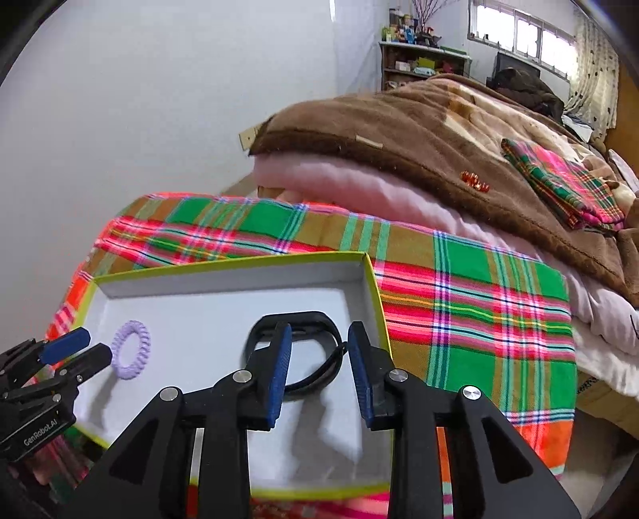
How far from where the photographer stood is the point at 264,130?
0.384 metres

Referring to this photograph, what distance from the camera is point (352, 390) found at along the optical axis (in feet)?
0.464

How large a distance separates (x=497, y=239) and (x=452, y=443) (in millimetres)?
298

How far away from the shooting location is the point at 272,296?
18.8cm

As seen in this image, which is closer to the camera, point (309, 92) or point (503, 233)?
point (503, 233)

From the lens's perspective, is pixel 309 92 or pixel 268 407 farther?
pixel 309 92

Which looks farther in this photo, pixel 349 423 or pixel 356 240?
pixel 356 240

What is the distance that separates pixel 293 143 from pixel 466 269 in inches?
11.83

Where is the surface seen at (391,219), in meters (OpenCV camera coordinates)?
(0.098, -0.065, 0.311)

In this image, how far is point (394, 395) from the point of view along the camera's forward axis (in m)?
0.071

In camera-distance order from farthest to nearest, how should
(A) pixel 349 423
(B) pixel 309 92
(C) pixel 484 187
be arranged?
(B) pixel 309 92
(C) pixel 484 187
(A) pixel 349 423

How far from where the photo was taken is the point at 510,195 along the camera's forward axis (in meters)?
0.300

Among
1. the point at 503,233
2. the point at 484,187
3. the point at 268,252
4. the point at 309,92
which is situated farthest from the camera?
the point at 309,92

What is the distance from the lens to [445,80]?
32.35 inches

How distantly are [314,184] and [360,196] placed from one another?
69 mm

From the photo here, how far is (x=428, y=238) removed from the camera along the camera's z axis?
0.210 m

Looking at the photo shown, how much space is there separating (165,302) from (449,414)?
22.5 cm

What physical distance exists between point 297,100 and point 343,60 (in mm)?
533

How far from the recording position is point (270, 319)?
15.7 cm

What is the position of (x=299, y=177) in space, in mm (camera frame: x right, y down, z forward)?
(-26, -133, 345)

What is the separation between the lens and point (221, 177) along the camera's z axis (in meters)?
0.976

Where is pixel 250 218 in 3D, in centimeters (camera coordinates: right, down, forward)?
(-6.8, -5.0, 23.9)

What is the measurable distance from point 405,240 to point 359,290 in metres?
0.069
